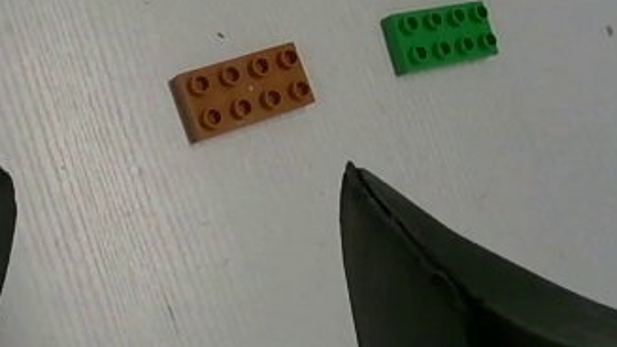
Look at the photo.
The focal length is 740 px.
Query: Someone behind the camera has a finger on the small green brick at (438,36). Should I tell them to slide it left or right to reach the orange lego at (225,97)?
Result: left
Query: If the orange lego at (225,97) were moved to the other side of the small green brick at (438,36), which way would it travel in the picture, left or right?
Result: right
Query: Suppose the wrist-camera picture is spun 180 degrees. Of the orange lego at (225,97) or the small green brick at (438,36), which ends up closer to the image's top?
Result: the orange lego
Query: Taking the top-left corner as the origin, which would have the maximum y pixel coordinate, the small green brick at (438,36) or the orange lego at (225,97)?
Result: the orange lego
